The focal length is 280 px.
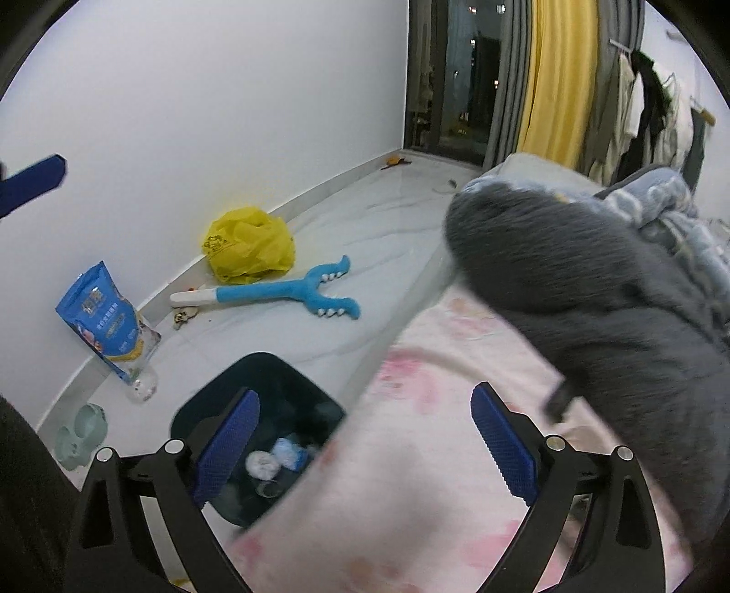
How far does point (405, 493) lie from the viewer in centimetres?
14.2

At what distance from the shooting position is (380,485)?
149 millimetres

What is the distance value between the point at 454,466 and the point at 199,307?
96.8 centimetres

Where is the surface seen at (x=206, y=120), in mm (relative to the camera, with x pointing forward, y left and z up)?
(672, 531, 630)

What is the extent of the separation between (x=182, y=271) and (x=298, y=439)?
2.393 ft

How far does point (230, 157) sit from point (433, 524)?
1125 millimetres

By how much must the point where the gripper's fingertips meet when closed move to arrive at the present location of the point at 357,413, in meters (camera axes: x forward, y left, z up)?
(0.084, 0.007, -0.048)

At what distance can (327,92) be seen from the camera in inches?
42.91

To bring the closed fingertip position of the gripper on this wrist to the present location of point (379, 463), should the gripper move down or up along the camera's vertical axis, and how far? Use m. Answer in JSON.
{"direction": "down", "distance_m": 0.064}

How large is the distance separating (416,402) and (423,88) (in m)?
2.38

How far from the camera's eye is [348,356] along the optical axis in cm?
74.7

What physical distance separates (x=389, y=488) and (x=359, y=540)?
39mm

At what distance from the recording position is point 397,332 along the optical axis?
80.7cm

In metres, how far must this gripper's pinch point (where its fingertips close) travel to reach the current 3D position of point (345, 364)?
0.61

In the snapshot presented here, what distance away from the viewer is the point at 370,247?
111.5cm

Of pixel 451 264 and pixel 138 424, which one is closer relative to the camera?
pixel 451 264

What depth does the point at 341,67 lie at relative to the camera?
1.06 metres

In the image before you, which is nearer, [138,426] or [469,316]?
[469,316]

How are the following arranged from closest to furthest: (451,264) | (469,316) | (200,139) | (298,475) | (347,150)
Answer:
(469,316) → (451,264) → (298,475) → (200,139) → (347,150)

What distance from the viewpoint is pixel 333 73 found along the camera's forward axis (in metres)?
1.04

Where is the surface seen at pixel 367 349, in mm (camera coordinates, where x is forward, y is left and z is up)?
(766, -9, -113)

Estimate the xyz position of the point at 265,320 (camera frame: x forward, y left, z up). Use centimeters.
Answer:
(83.7, 30.8, -3.9)

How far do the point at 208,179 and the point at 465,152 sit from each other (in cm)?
190.9

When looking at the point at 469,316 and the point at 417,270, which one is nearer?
the point at 469,316

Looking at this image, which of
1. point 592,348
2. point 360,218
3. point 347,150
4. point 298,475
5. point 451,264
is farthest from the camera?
point 347,150

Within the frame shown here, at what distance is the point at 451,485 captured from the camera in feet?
0.46

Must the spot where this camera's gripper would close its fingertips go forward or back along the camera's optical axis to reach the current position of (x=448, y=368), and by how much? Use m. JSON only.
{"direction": "forward", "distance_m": 0.081}
